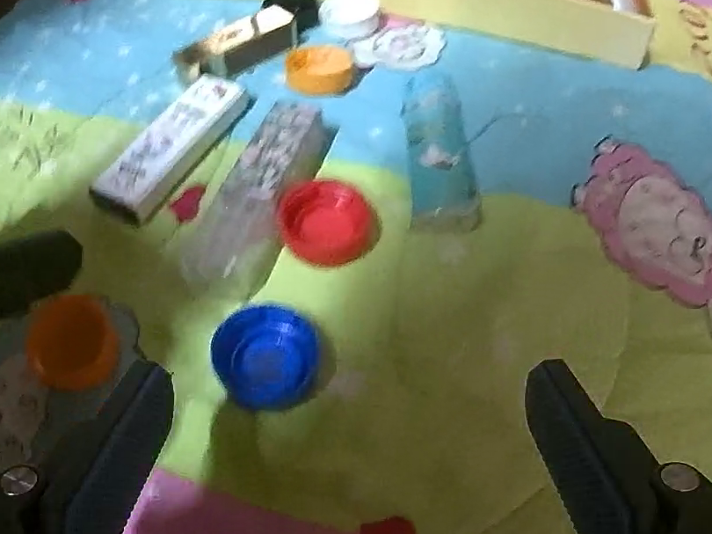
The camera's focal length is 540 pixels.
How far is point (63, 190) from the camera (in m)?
0.199
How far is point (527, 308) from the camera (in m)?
0.167
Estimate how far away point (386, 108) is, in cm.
23.0
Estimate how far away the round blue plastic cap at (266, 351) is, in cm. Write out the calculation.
Physical size ≈ 3.1 cm
Edges: (266, 304), (266, 411)
Size in pixels = 411 - 304 = 107 px
Distance = focal length · physical size / size in pixels = 540 · 3.1 / 107 = 15.6 cm
